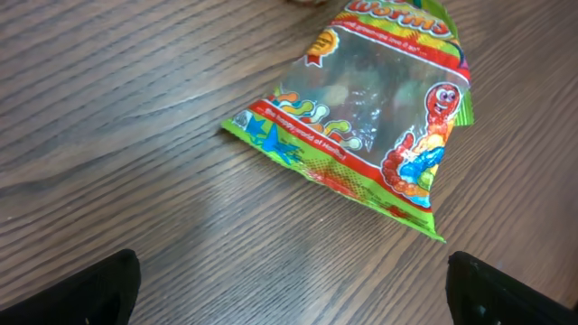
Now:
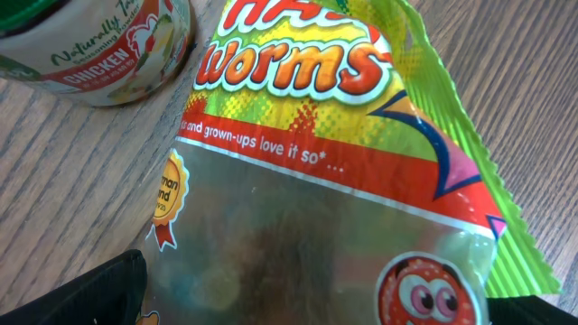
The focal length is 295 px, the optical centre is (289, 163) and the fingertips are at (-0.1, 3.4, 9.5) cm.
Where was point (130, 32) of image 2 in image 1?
out of view
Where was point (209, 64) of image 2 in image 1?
[359, 5]
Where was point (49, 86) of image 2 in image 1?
out of view
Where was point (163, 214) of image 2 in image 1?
[317, 51]
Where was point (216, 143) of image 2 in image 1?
[363, 33]
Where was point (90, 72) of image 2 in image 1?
out of view
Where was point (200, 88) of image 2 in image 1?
[351, 12]
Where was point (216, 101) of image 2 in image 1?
[365, 18]
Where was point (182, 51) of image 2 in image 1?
out of view
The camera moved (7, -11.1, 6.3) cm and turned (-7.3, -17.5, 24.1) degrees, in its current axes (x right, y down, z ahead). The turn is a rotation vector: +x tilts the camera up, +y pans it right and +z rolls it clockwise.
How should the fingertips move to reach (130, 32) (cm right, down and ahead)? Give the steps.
Match in image 1: out of view, so can't triangulate
Depth by eye: about 7.9 cm
Right of the camera = (x - centre x) * depth / focal length = (130 - 289) * 7.9 / 295 = -4.3 cm
Down from the camera = (y - centre y) * depth / focal length = (32 - 163) * 7.9 / 295 = -3.5 cm
Offset = (right, down, depth) - fingertips = (-4.3, -3.5, 7.9) - (-0.1, 3.4, 9.5) = (-4.2, -6.9, -1.6) cm
Between the fingers? no
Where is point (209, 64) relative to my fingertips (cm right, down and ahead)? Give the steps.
Match in image 1: (359, 5)
Lens distortion: small
Corrected for the turn = (359, 5) rotated by (7.3, 17.5, -24.1) degrees = (375, -104)
Parallax in y = -104 - 64 = -168 px
Pixels from centre = -104 - 163 = -267 px
Depth = (focal length * move down - pixels from centre * move ahead) / parallax = (295 * (-11.1) - (-267) * 6.3) / (-168) = (-3274.5 - (-1682.1)) / (-168) = -1592.4 / (-168) = 9.5 cm
Right of the camera = (x - centre x) * depth / focal length = (209 - 289) * 9.5 / 295 = -2.6 cm
Down from the camera = (y - centre y) * depth / focal length = (64 - 163) * 9.5 / 295 = -3.2 cm
Offset = (right, down, depth) - fingertips = (-2.6, -3.2, 9.5) - (-0.1, 3.4, 9.5) = (-2.5, -6.6, 0.0) cm
Between the fingers? no
